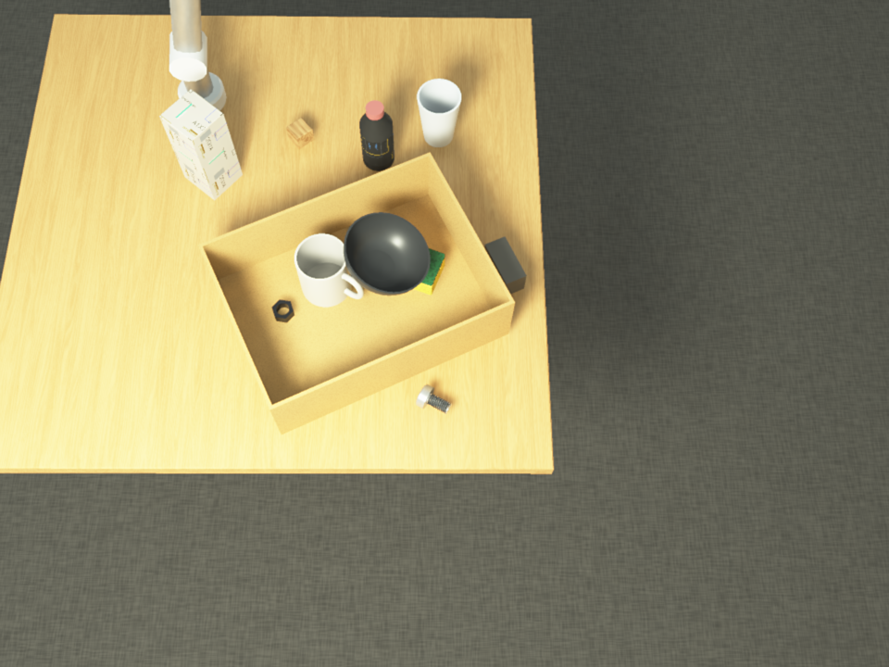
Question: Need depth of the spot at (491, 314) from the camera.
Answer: 1.47 metres

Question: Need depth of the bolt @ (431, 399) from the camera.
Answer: 1.51 metres

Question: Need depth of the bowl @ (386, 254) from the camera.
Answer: 1.57 metres

